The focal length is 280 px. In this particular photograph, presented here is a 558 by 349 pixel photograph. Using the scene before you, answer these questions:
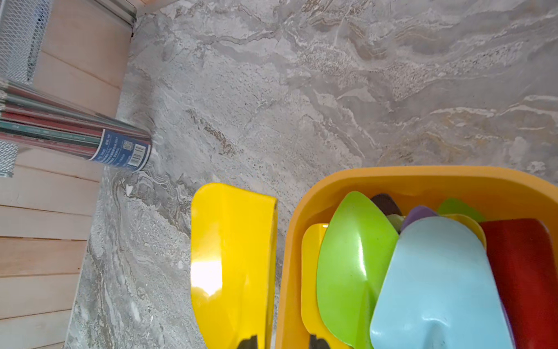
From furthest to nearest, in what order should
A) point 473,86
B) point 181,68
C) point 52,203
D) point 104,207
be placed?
point 52,203, point 104,207, point 181,68, point 473,86

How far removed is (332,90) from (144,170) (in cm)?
31.8

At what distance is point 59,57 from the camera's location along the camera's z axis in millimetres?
515

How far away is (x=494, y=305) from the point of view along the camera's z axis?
0.13 m

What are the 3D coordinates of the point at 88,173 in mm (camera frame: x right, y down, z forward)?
(-390, 1, 575)

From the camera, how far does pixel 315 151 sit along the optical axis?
276mm

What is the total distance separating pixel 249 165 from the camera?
320 millimetres

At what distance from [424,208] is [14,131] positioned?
1.387 ft

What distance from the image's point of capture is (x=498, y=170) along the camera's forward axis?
139mm

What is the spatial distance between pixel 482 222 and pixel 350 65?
179mm

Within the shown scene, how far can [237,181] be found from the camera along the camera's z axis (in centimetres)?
32.5

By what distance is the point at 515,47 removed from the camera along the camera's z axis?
0.661 ft

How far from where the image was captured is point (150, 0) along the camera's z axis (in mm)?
535

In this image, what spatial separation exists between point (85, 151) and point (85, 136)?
2.2cm

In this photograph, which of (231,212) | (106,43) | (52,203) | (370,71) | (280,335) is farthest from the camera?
(106,43)

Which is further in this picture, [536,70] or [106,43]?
[106,43]

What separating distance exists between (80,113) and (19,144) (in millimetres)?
74

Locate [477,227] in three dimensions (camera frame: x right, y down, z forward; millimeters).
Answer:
(109, 27, 146)

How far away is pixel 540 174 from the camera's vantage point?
6.99 inches

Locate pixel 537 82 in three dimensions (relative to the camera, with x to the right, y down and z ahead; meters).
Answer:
(0.179, -0.058, 0.190)

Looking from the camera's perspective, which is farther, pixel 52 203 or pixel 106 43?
pixel 106 43

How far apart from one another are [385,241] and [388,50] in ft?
0.56

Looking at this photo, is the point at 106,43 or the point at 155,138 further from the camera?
the point at 106,43
